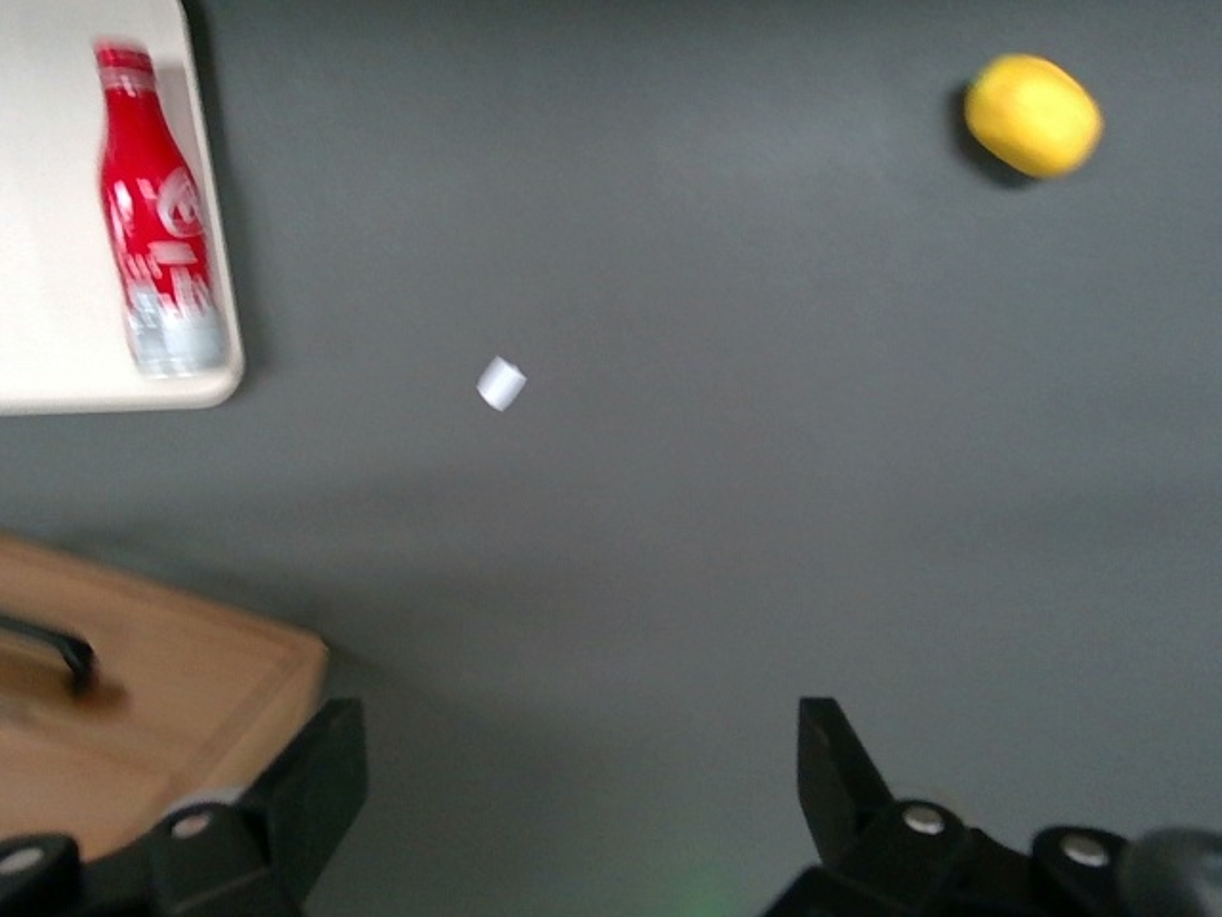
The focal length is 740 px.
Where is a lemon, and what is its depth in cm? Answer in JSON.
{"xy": [1033, 113], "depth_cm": 43.4}
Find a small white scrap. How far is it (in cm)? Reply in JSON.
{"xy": [499, 383], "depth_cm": 51.1}
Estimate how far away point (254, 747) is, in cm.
38.3
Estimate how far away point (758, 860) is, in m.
0.61
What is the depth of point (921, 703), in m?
0.58
